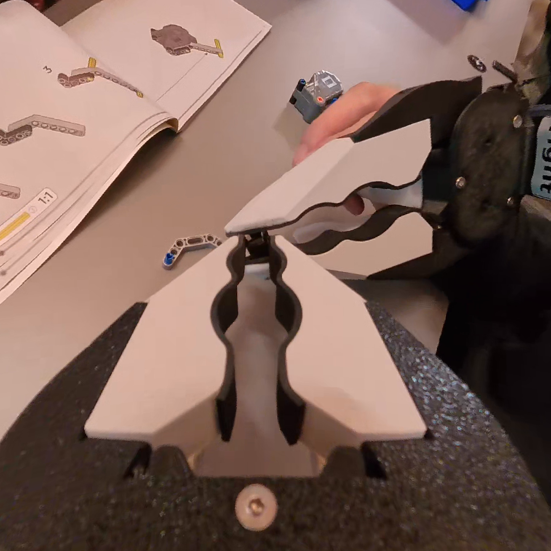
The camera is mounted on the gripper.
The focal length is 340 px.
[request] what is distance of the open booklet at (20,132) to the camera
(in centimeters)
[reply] Approximately 21.1 cm
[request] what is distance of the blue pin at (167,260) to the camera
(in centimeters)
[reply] Approximately 22.5 cm
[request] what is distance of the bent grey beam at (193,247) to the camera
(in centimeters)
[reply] Approximately 23.9 cm
